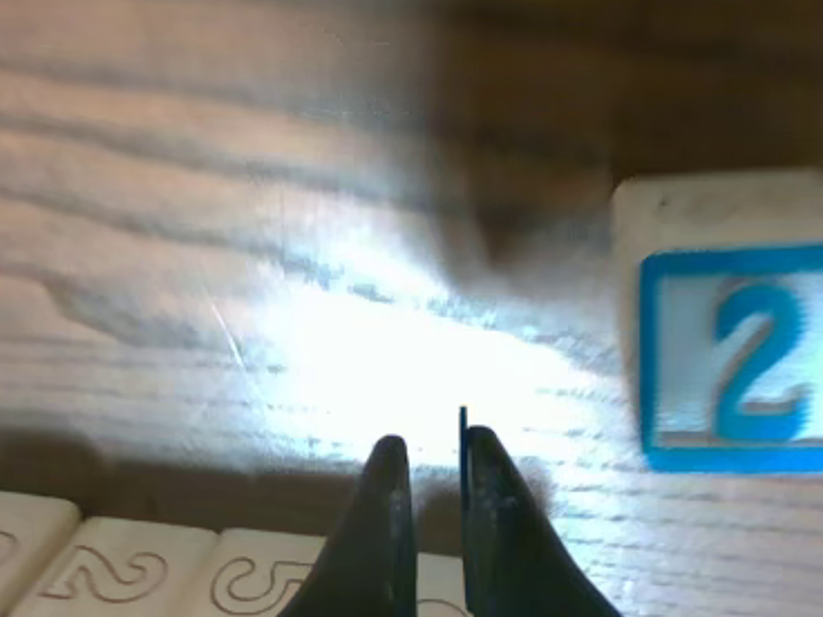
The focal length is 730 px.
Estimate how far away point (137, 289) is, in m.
0.128
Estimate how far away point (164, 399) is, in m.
0.134
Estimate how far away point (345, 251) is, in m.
0.119
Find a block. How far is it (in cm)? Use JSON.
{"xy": [765, 267], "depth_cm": 7.9}
